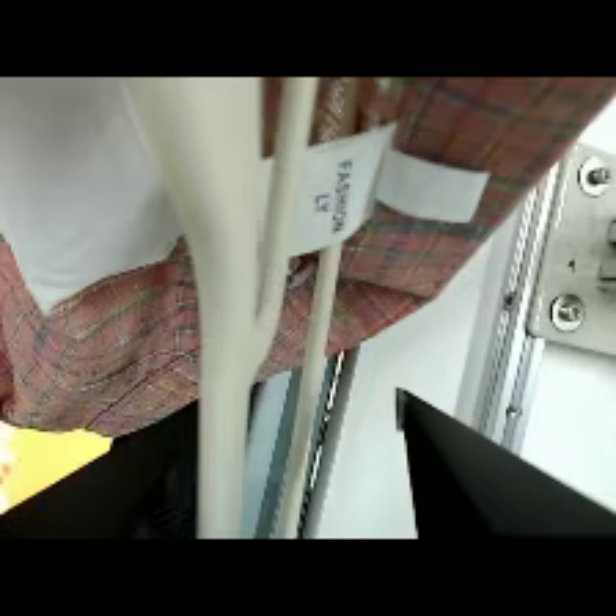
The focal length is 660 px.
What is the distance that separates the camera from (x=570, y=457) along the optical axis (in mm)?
361

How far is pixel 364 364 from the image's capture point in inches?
12.44

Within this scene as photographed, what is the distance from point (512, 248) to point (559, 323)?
46 millimetres

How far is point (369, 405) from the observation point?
0.319 meters

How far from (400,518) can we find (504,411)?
77 mm

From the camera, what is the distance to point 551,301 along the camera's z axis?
0.338 metres

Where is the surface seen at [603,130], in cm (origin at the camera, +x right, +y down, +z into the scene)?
(16.2, -9.6, 33.8)

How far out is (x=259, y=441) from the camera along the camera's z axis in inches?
11.79

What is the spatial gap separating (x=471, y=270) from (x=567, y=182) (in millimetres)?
66

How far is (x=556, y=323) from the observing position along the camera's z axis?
34.0 cm

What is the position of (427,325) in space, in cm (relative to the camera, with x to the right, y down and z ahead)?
(6.9, 0.4, 32.4)

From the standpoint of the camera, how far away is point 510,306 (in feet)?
1.109

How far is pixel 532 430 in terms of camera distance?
1.154 ft

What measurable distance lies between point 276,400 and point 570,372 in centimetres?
16.7

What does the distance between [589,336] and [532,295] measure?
0.040m

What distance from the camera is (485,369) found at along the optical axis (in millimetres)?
338

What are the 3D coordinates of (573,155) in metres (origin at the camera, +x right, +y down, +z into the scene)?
(0.143, -0.082, 0.330)

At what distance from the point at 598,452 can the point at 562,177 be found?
153mm
